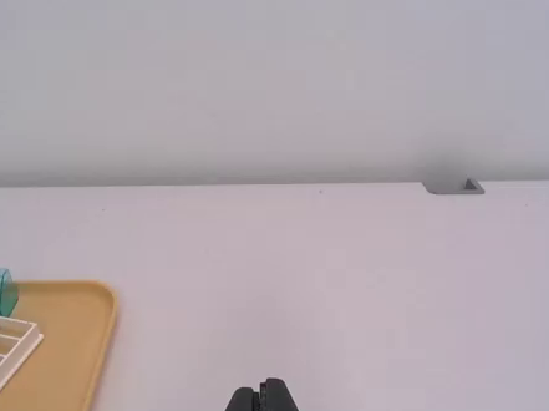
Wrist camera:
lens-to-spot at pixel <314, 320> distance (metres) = 0.376
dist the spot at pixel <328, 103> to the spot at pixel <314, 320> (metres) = 0.274
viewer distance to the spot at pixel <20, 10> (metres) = 0.487
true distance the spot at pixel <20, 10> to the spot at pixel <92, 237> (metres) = 0.241
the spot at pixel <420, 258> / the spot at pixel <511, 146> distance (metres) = 0.242
